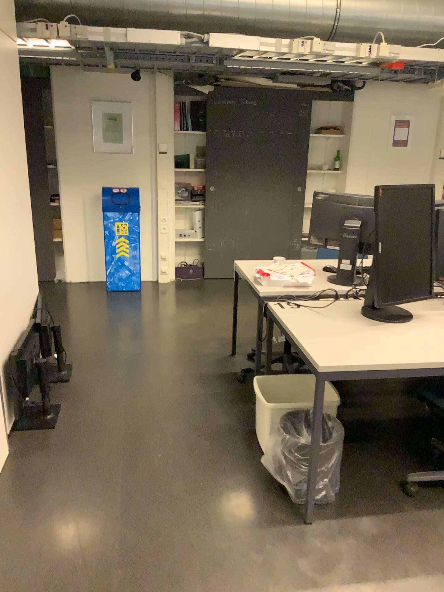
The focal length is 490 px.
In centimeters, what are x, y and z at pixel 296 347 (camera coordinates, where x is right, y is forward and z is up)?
(32, 213, -25)

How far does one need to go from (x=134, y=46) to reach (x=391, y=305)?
7.68ft

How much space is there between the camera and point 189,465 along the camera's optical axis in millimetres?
2451

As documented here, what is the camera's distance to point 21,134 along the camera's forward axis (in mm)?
2795

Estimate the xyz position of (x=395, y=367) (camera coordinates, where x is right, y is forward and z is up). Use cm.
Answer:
(68, 191, -30)

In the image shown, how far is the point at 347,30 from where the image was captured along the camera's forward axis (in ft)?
11.5

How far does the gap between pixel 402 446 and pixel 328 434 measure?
66 cm

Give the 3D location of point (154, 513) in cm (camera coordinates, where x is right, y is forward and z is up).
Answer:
(-28, 212, -96)

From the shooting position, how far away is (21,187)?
9.30 feet

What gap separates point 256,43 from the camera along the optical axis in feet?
10.8

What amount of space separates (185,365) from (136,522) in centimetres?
158

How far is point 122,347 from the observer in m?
3.88

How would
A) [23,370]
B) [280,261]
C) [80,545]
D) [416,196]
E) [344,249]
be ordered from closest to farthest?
[80,545] < [416,196] < [23,370] < [344,249] < [280,261]

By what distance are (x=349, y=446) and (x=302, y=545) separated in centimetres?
80

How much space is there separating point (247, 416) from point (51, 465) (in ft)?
3.70

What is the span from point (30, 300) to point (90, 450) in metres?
0.98

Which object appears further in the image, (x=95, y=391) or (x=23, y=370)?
(x=95, y=391)

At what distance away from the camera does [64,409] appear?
292cm

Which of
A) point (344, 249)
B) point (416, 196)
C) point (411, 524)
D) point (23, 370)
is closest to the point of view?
point (411, 524)

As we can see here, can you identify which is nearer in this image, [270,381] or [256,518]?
[256,518]

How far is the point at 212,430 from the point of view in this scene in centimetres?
277

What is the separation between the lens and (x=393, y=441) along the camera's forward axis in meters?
2.69

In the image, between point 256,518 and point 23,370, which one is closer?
point 256,518
